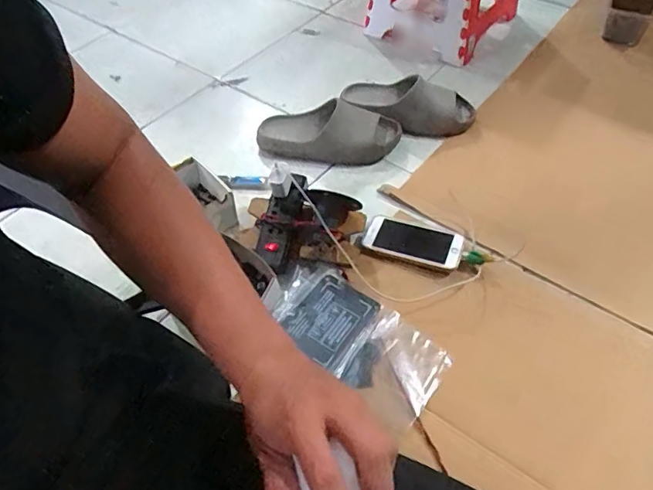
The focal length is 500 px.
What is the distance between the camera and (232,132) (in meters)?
1.17

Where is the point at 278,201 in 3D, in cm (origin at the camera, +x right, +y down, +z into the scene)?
(-8.0, -7.3, 83.4)

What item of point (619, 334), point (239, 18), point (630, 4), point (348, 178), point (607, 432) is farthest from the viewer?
point (239, 18)

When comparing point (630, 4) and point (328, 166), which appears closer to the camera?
point (328, 166)

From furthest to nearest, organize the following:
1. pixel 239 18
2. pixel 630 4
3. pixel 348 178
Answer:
pixel 239 18
pixel 630 4
pixel 348 178

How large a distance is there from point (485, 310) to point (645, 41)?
87.9cm

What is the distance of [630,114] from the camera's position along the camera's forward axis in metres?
1.15

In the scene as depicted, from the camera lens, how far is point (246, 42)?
1445 mm

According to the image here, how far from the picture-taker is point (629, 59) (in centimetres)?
109.9

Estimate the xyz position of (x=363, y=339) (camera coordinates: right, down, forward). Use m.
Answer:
(0.053, 0.135, 0.711)

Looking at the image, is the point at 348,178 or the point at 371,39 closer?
the point at 348,178

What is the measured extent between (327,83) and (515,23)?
49.1cm

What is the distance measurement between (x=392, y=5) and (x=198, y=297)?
38.99 inches

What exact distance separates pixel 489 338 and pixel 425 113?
18.65 inches

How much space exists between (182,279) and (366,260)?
0.45m

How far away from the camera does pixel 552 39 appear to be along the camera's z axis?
1.15 meters

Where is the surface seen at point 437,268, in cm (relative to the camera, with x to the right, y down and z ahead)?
(17.4, 3.7, 78.4)

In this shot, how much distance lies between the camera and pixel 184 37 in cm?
155.2

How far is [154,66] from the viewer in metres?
1.19

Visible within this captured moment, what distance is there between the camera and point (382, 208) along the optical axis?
0.88 m

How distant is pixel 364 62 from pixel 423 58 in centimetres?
13.9

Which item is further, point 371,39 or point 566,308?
point 371,39

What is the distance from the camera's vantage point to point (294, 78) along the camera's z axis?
4.280 ft
